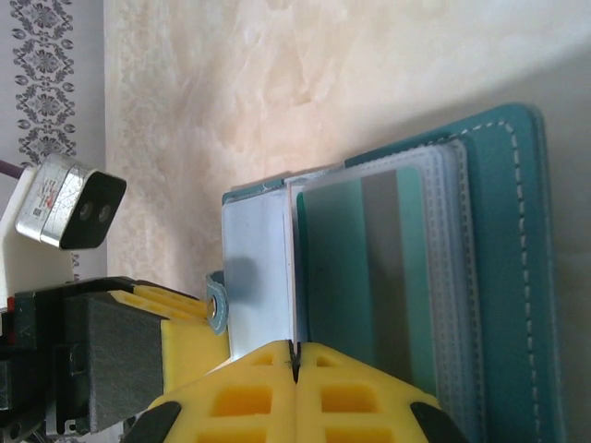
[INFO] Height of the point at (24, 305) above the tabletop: 4 in.
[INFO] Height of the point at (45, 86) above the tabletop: 3 in.
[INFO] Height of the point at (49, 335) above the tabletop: 3 in.
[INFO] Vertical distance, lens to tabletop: 3 in.
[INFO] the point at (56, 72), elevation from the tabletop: 2 in.
